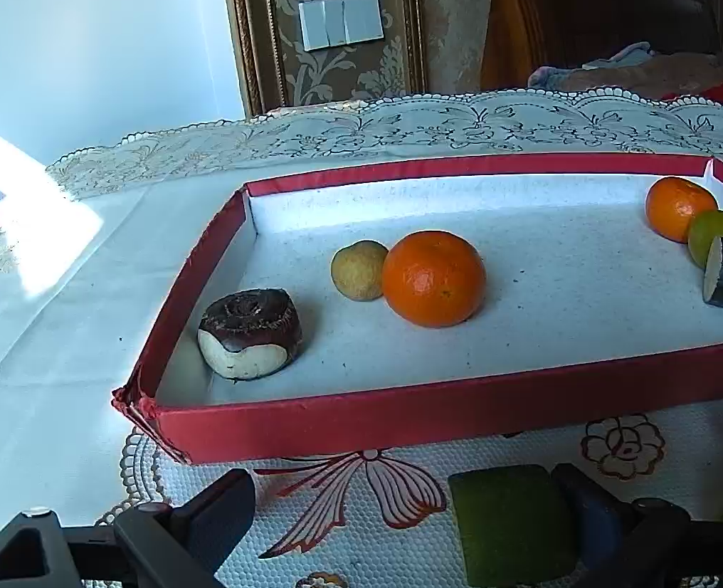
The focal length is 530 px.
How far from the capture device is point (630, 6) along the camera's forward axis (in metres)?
1.396

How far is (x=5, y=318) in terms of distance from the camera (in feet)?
0.946

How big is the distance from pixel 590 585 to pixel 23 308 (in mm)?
344

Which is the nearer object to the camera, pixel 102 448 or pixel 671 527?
pixel 671 527

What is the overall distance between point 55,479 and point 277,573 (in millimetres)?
103

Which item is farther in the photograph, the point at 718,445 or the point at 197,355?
the point at 197,355

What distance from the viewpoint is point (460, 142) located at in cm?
45.3

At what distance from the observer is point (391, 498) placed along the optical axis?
6.20 inches

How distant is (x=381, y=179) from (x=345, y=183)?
21mm

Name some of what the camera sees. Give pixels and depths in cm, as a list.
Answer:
- small yellow fruit [361,270]: 23.5 cm
- green slab [510,527]: 11.1 cm

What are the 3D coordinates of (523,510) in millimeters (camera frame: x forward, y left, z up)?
(113, -38, -50)

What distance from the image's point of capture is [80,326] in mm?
267

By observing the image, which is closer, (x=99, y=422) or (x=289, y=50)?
(x=99, y=422)

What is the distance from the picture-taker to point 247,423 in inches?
6.08

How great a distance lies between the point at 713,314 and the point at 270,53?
0.800 metres

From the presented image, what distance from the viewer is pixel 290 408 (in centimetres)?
15.0

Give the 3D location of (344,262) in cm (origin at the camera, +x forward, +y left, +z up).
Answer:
(23.8, 0.8, 1.4)

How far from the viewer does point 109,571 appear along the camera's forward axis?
3.33 inches
